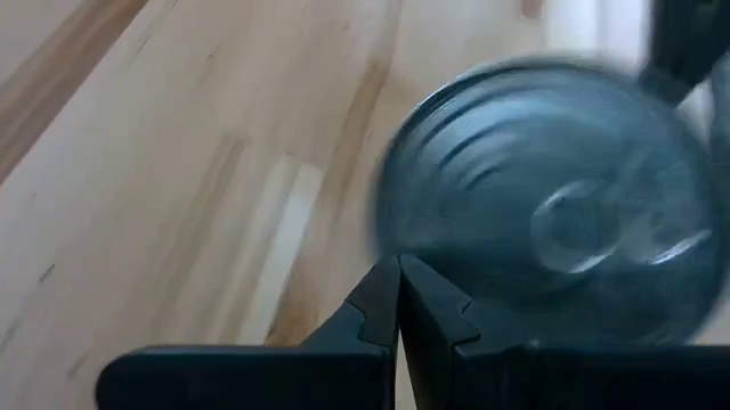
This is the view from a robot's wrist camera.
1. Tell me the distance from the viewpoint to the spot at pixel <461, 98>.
Approximately 13.3 centimeters
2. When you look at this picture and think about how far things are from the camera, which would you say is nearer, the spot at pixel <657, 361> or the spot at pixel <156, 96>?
The spot at pixel <657, 361>
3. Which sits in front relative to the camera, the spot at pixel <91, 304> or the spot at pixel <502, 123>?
The spot at pixel <91, 304>
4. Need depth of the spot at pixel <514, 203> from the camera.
Approximately 12.6 centimeters
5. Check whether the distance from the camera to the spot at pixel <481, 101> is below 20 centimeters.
Yes
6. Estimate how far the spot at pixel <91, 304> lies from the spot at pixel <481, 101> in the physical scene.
Approximately 13.9 centimeters
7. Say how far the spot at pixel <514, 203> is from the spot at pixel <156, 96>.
Approximately 13.1 centimeters
